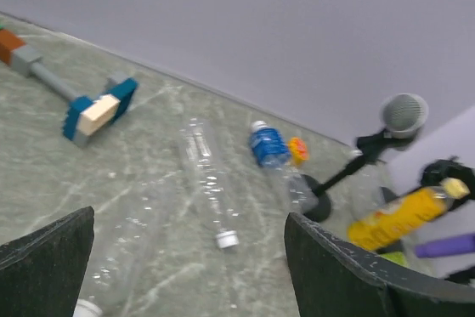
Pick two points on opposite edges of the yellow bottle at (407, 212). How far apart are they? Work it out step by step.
Actual span ≈ 5.9 cm
Endpoints: (400, 198), (416, 228)
Span in pixels = √((416 - 400)² + (228 - 198)²) = 34 px
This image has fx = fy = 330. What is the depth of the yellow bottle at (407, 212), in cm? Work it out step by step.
Distance = focal length × actual span / span in pixels = 330 × 5.9 / 34 = 57.3 cm
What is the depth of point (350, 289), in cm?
8.2
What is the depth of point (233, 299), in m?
0.47
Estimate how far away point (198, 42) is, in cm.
65.5
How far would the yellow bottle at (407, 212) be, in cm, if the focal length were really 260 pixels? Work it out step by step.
Distance = focal length × actual span / span in pixels = 260 × 5.9 / 34 = 45.1 cm
